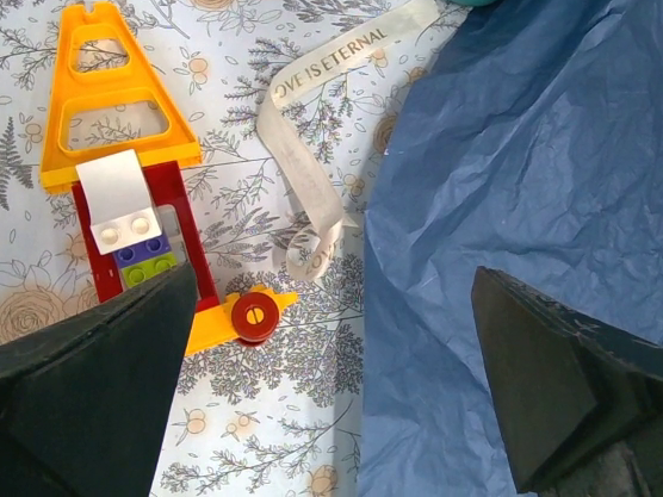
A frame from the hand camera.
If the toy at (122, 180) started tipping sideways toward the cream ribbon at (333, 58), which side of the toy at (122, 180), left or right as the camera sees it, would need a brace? right
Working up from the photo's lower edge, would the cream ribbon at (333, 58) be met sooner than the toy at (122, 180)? no
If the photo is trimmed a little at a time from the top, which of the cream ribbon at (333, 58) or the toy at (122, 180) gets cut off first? the cream ribbon
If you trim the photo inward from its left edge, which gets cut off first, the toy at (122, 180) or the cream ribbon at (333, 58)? the toy
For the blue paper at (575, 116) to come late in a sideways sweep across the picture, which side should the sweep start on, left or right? left
